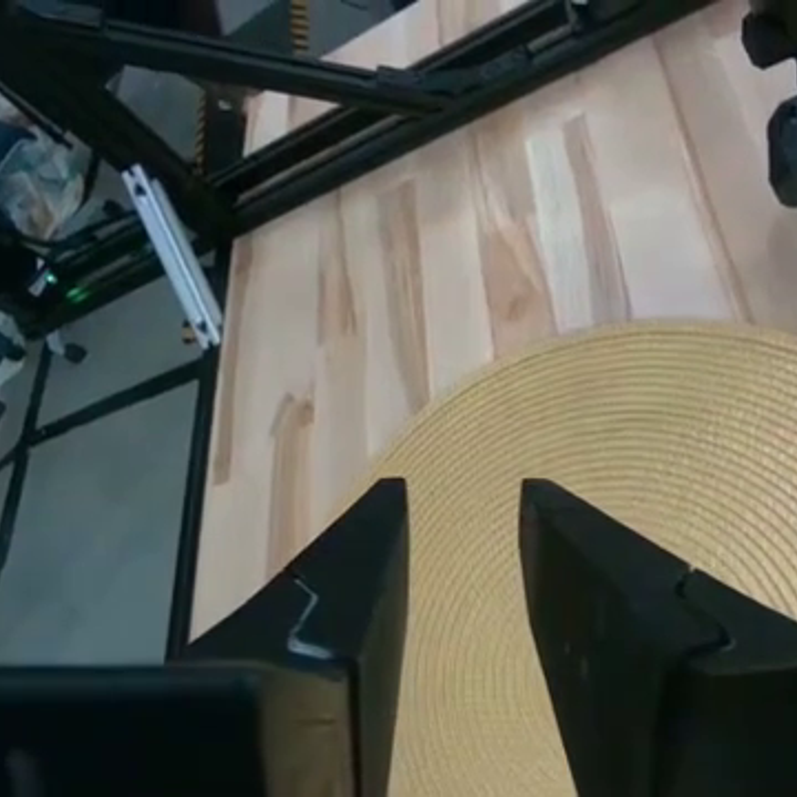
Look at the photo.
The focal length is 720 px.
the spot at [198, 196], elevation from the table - 53 millimetres
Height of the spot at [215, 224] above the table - 25 millimetres
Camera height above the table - 347 millimetres
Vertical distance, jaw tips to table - 252 millimetres
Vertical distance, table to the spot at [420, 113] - 24 millimetres
